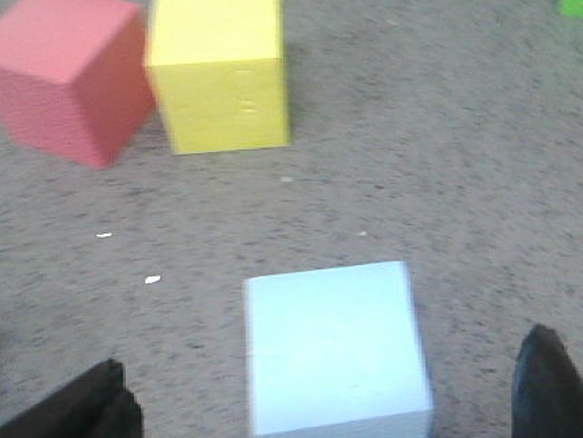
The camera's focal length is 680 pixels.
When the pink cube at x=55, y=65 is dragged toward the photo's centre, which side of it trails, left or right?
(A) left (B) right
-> (A)
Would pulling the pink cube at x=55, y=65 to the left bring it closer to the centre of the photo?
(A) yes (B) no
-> (B)
